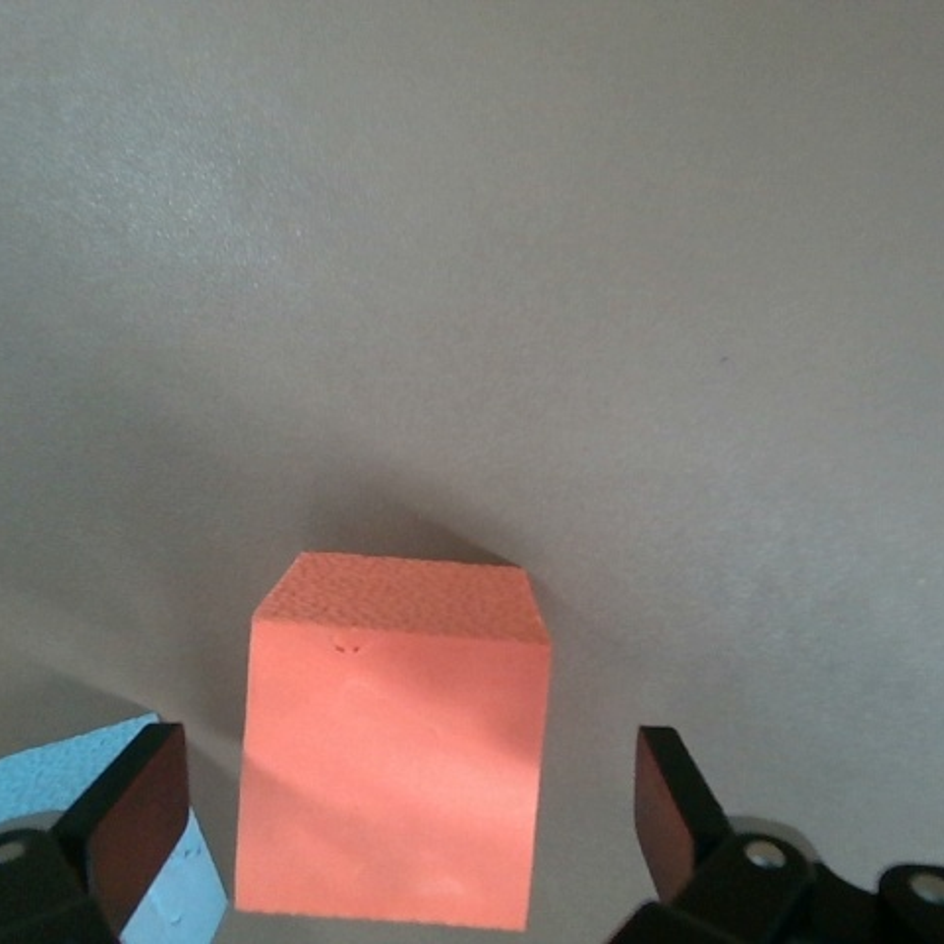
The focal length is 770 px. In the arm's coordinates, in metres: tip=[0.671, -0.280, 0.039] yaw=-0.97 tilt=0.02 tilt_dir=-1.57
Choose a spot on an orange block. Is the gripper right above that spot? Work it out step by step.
Orange block: pixel (392, 760)
Spot straight below the gripper: (410, 768)
Offset right in the image ≈ -0.003 m
Offset up in the image ≈ 0.008 m
Image right, in the arm's axes = (cos(yaw), sin(yaw)) = (cos(-0.97), sin(-0.97)) = (0.565, -0.825)
Image up, in the arm's axes = (-sin(yaw), cos(yaw)) = (0.825, 0.565)
Move = offset right * image right + offset up * image up = -0.003 * (0.565, -0.825) + 0.008 * (0.825, 0.565) = (0.005, 0.007) m
Target = tip + move = (0.671, -0.280) + (0.005, 0.007) = (0.676, -0.273) m
Distance to move = sqrt(0.005^2 + 0.007^2) = 0.009 m
Lined up (within 0.02 m)? 0.009 < 0.02, so yes
